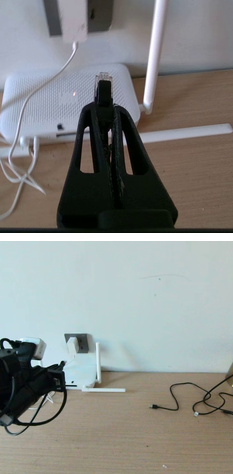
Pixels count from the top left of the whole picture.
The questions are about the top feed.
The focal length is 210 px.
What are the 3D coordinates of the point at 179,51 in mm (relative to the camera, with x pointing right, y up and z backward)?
(110, 114, -391)

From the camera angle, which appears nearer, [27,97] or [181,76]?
[27,97]

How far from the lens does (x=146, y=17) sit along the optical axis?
323mm

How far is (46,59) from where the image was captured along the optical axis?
1.095 feet

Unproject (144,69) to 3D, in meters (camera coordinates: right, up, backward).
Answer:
(0.051, 0.087, -0.406)

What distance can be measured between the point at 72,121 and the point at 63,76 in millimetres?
90

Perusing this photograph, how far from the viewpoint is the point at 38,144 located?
0.892 feet

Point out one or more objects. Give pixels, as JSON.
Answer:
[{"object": "ethernet cable", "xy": [104, 90]}]

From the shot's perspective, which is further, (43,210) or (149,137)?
(149,137)

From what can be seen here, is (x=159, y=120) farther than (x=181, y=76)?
No

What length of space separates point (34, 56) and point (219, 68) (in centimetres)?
35.7

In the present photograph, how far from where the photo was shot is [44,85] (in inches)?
12.38

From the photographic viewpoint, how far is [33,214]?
245mm

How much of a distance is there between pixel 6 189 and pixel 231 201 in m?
0.294

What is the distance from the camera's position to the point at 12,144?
261 millimetres

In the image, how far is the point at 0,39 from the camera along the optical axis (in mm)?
288

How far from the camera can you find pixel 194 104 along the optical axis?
0.376m

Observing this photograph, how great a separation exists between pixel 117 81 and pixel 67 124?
10.3cm
